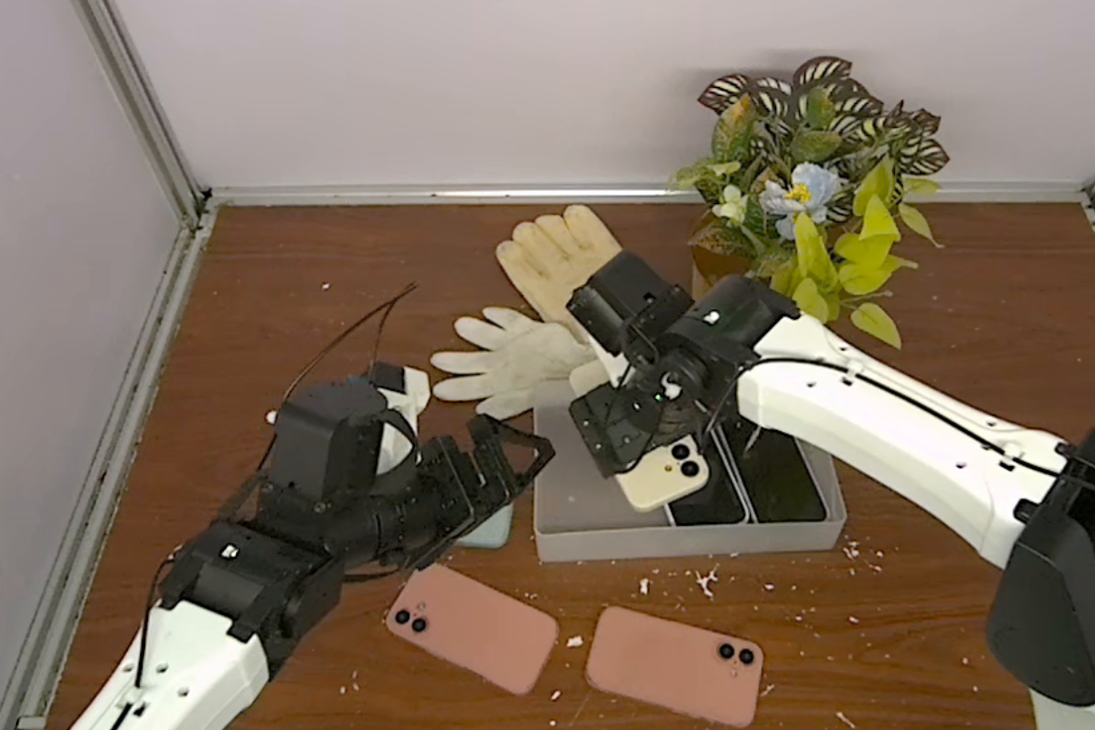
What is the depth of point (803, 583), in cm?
91.2
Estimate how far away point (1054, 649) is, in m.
0.499
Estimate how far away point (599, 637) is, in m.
0.875
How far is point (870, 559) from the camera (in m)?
0.927
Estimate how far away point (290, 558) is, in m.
0.562
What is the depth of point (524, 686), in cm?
84.9
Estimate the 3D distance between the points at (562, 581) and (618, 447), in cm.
22.8
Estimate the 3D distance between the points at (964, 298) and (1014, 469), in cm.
66.7
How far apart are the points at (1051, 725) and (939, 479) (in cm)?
20.0
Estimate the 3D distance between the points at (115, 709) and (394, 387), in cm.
30.2
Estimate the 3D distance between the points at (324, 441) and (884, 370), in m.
0.334
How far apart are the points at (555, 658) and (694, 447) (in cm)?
23.0
